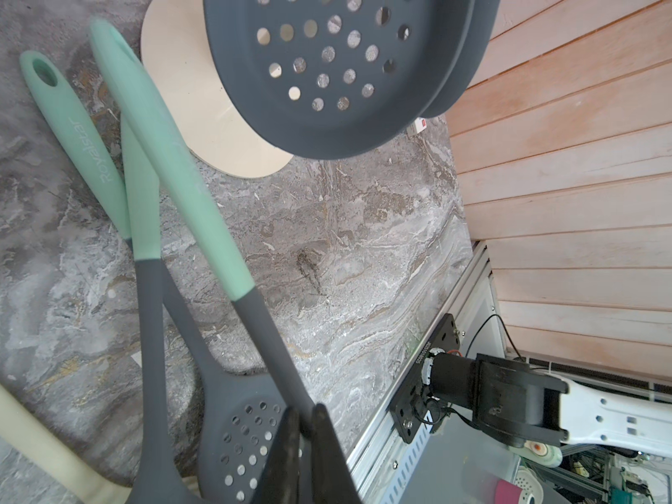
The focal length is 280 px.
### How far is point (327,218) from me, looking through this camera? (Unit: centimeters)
30.0 centimeters.

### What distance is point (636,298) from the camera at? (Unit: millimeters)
535 millimeters.

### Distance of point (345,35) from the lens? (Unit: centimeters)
11.9 centimeters.

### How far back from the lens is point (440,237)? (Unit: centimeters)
48.7 centimeters.

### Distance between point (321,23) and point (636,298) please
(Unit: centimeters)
68.4 centimeters.

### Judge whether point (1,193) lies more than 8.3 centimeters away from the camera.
Yes.

